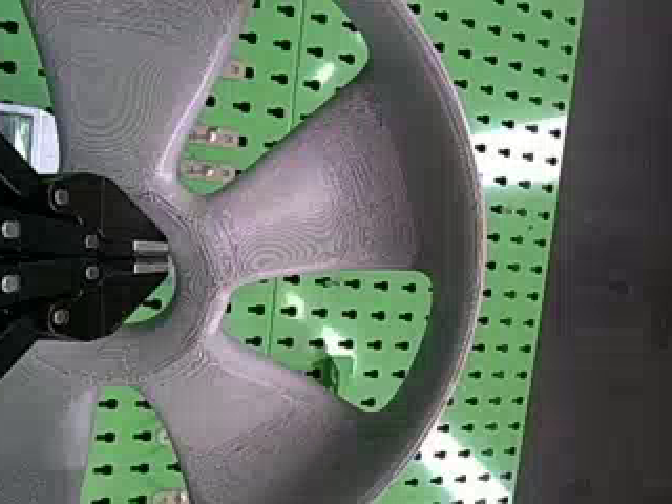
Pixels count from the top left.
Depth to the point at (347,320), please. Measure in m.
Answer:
0.732 m.
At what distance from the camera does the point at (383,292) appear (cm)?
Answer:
74.3 cm.
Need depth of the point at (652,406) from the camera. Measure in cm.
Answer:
101.1 cm.
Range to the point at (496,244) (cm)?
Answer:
79.0 cm.
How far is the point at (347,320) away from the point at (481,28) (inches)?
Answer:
20.9 in.
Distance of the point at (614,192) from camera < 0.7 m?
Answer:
No.
